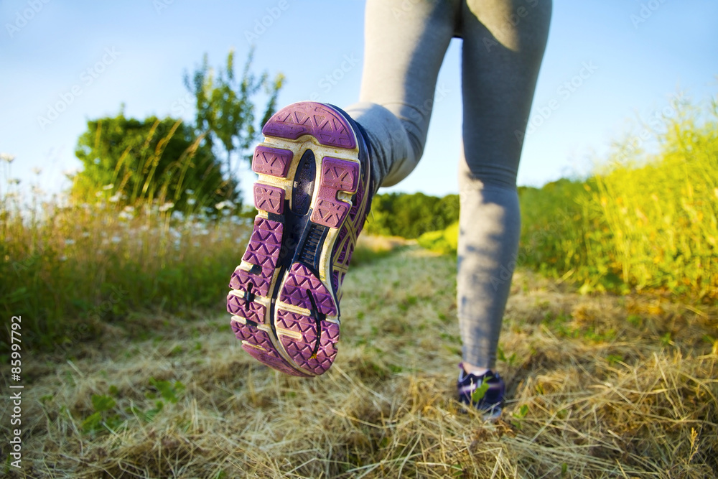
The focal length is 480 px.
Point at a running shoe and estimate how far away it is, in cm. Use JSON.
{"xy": [300, 237], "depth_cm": 46.4}
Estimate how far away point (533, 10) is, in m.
0.541
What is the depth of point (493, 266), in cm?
55.8
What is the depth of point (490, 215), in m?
0.559
